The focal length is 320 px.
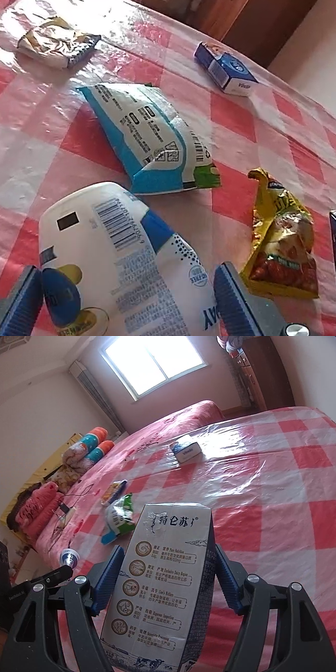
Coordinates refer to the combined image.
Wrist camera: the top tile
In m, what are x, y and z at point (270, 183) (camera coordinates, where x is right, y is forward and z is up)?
(0.081, 0.238, -0.011)

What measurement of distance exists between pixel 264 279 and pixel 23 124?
0.19 meters

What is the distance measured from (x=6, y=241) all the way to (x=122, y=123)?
10.5 cm

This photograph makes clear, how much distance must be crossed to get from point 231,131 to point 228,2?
1.66 meters

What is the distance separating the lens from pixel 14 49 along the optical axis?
236mm

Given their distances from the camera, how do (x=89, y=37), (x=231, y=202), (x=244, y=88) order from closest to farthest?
(x=231, y=202) < (x=89, y=37) < (x=244, y=88)

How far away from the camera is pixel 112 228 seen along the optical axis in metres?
0.10

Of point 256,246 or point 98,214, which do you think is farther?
point 256,246

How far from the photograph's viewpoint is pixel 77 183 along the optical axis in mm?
183

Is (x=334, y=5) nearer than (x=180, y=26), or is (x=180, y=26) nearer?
(x=180, y=26)

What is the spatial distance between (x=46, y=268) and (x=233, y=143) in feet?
0.76

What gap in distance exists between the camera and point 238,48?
5.219ft

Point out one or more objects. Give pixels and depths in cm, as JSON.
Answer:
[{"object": "small blue box", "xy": [226, 68], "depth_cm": 35.1}, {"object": "yellow wrapper", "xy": [280, 245], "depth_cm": 20.6}, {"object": "crumpled wrapper", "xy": [56, 41], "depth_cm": 25.3}, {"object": "white plastic cup", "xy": [133, 316], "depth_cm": 9.6}]

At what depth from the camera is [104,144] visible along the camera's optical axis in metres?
0.21

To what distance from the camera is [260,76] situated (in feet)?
1.54

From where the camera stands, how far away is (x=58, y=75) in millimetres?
241

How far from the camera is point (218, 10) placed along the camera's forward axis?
1.76 m

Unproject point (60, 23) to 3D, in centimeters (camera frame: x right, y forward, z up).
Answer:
(-10.0, 27.4, 14.3)
